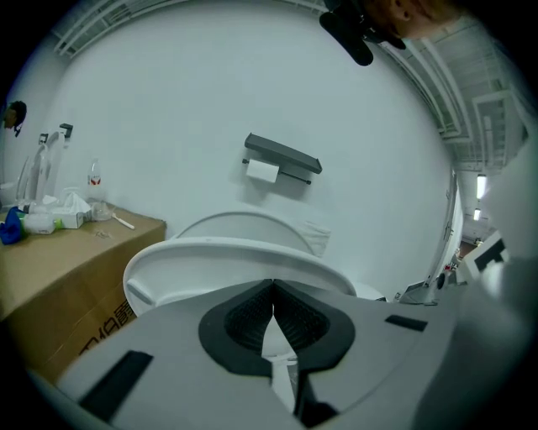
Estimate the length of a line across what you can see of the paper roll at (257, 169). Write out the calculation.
True span ≈ 10.2 cm
Edges: (247, 167), (276, 175)
Span in the image = √((276 − 247)² + (175 − 167)²) = 30 px
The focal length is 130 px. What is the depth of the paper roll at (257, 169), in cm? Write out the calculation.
Depth = focal length × true span ÷ span in the image = 130 × 10.2 ÷ 30 = 44.2 cm
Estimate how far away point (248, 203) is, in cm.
49.4
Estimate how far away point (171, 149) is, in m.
0.398
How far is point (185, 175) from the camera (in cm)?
43.1
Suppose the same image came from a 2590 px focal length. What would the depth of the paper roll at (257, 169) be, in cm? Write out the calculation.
Depth = focal length × true span ÷ span in the image = 2590 × 10.2 ÷ 30 = 880.6 cm
